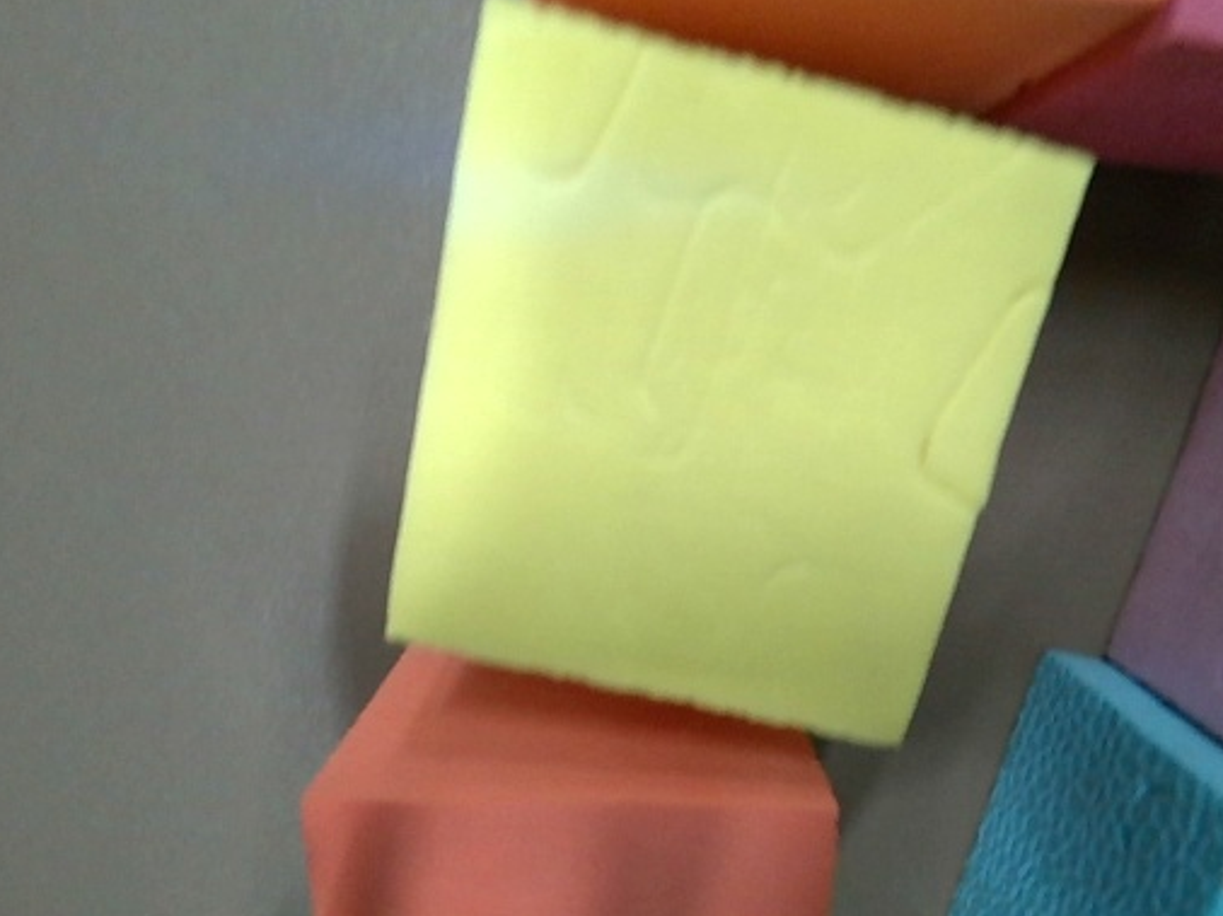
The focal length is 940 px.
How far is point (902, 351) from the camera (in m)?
0.094
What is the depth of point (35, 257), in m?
0.146
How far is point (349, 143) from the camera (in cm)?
14.3
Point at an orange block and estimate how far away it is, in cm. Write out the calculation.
Location: (569, 883)
Edges: (315, 899), (827, 899)
Size in the image = 827 − 315 = 512 px
Real size ≈ 5.9 cm
Depth = focal length × real size / size in the image = 940 × 5.9 / 512 = 10.8 cm
